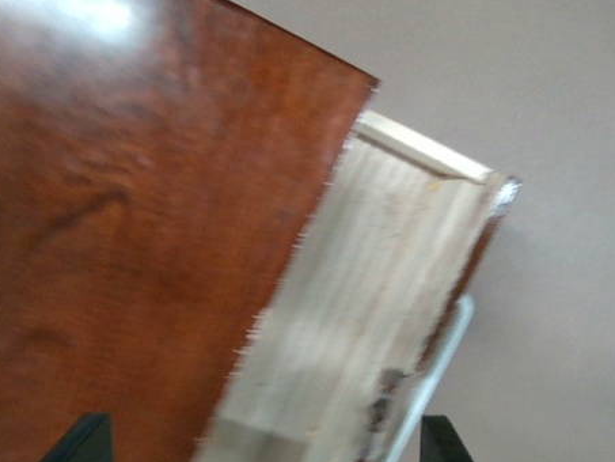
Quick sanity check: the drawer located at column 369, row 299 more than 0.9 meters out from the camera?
nope
